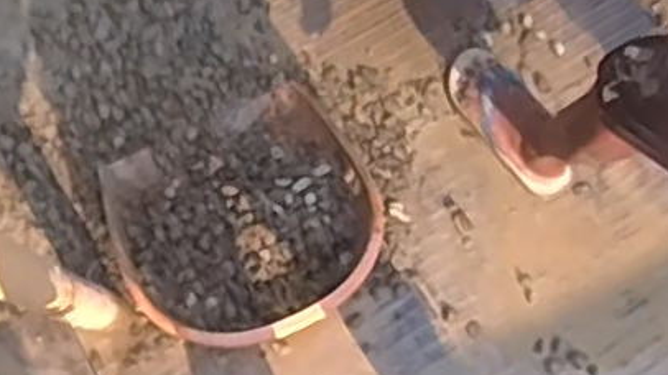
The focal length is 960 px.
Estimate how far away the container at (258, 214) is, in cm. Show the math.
Opposite edges: (125, 288), (371, 177)
Real size ≈ 42.1 cm
Size in pixels = √((371 - 125)² + (288 - 177)²) = 270 px
Depth = focal length × real size / size in pixels = 960 × 42.1 / 270 = 149.7 cm
